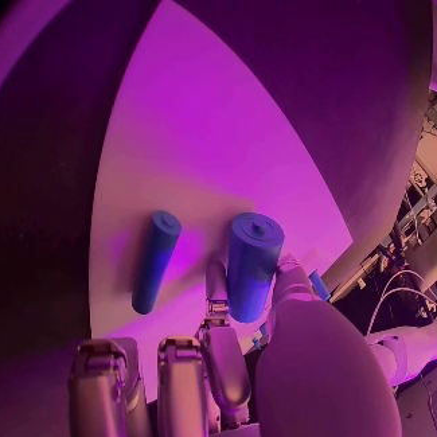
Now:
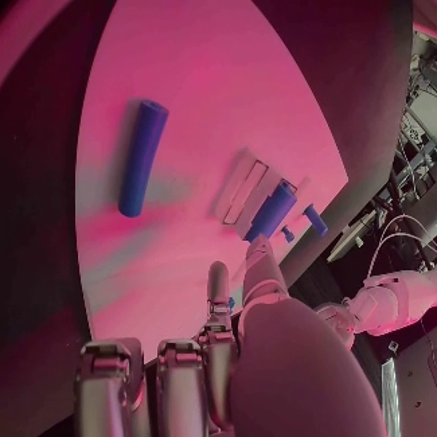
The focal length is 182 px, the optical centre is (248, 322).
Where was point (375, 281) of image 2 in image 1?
[375, 339]
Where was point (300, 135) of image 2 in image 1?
[309, 217]
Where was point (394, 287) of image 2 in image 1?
[393, 345]
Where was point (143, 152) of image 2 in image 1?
[156, 266]
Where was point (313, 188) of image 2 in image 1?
[318, 256]
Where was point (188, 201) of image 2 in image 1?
[198, 285]
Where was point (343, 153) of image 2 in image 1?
[349, 222]
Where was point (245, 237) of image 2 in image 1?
hidden
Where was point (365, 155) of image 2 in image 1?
[370, 217]
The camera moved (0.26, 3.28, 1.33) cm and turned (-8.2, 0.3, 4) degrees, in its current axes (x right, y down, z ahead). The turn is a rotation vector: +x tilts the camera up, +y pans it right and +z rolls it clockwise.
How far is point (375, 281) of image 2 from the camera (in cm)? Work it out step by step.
Match in image 1: (375, 339)
Lens distortion: too large to triangulate
Depth by eye ≈ 35.2 cm
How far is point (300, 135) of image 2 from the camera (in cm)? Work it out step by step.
Match in image 1: (309, 217)
Lens distortion: too large to triangulate
Depth by eye ≈ 12.9 cm
